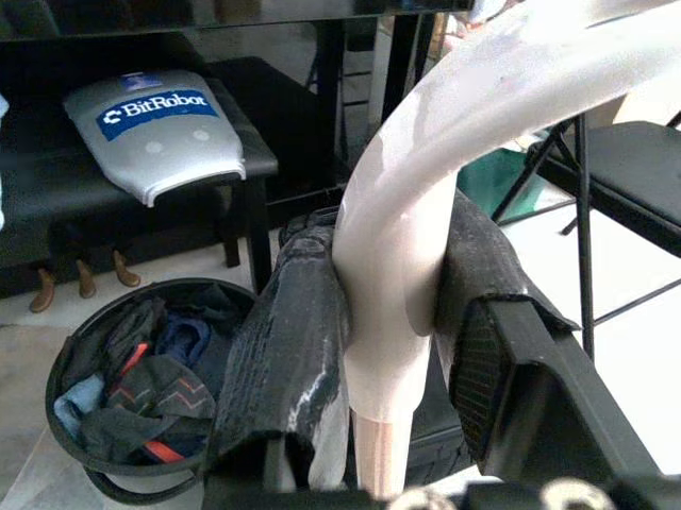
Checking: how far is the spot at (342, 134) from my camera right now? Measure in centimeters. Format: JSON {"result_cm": 102.7}
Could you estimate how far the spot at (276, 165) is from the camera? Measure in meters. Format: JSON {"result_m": 0.582}
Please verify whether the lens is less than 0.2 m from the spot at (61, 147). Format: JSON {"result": false}
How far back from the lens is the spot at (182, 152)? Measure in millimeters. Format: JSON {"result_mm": 499}
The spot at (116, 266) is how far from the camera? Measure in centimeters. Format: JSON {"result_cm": 92.4}
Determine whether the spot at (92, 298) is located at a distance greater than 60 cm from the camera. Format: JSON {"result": true}
